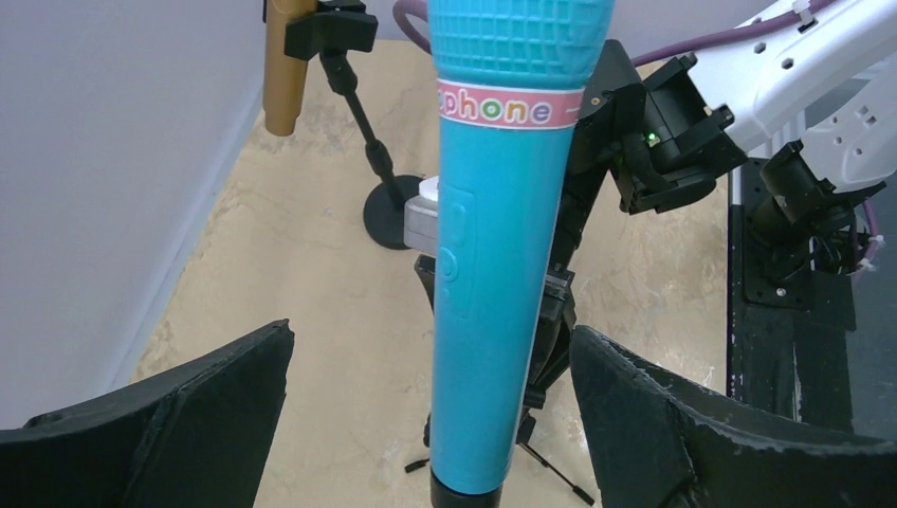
Estimate how far from the lens the microphone at (285, 69) is.
Answer: 34.3 centimetres
how far away is the stand at (334, 32) from the camera in this shot
Answer: 34.7 centimetres
Which side would I find the microphone at (285, 69) on relative to my fingers, left or right?
Answer: left
My fingers vs the stand at (334, 32): how far apart, left to right?
Answer: left 8.4 centimetres
